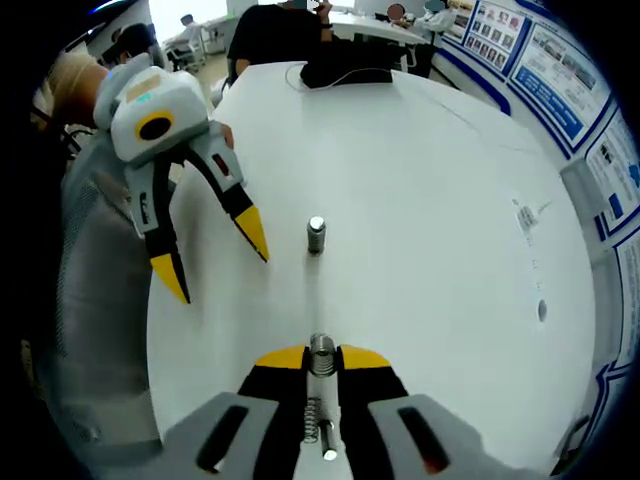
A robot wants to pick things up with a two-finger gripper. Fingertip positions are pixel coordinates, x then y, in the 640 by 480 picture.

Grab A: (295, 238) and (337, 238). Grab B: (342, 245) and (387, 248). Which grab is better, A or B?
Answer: A

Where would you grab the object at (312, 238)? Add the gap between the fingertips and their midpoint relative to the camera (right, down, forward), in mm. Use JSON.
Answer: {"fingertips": [[288, 244], [343, 233]], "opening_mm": 53, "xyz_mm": [-7, -8, 196]}

